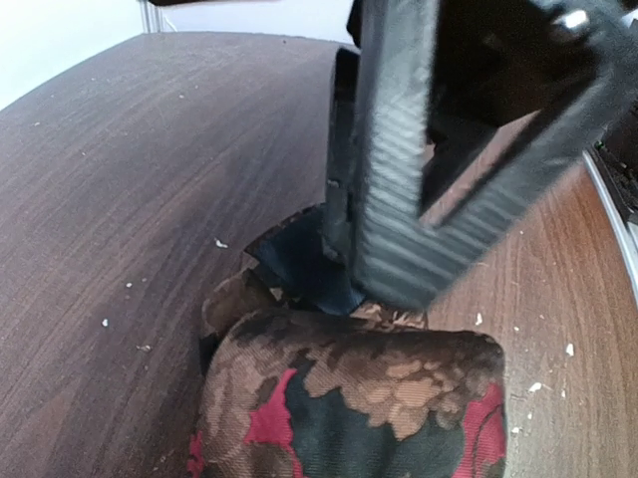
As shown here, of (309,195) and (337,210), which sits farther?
(309,195)

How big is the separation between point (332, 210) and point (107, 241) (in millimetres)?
127

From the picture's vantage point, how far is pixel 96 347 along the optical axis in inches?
4.55

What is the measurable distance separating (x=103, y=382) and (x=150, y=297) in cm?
4.4

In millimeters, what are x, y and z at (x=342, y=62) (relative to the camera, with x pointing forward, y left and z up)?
(111, -6, 69)

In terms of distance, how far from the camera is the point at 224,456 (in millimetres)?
63

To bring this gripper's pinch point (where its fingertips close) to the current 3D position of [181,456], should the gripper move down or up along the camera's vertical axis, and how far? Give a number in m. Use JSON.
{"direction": "down", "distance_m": 0.019}

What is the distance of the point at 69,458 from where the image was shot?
3.29 inches

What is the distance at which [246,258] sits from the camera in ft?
0.503

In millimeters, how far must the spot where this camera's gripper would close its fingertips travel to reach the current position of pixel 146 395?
71

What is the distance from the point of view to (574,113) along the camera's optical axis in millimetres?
50

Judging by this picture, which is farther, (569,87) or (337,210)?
(337,210)

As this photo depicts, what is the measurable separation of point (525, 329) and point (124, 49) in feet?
2.059

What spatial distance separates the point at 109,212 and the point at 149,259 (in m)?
0.051

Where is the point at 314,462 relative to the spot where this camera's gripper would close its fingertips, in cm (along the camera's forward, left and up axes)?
(-3.5, 0.4, 1.0)

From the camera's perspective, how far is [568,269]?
0.536ft

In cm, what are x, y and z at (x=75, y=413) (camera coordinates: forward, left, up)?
(9.6, 9.9, -6.5)

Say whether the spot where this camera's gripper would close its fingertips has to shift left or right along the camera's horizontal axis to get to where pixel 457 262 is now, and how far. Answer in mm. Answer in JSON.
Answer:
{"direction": "right", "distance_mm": 23}

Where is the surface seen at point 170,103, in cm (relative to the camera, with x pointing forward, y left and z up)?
(26.2, 14.1, 13.2)

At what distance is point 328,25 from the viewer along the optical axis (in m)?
0.454

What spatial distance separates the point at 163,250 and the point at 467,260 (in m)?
0.142

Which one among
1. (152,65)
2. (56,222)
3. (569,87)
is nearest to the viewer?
(569,87)

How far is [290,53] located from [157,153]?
0.248 m

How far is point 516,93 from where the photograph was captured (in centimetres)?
7.3

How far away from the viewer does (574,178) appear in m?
0.233

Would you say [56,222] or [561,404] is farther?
[56,222]

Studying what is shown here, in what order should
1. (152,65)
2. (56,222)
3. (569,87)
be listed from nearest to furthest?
(569,87) → (56,222) → (152,65)
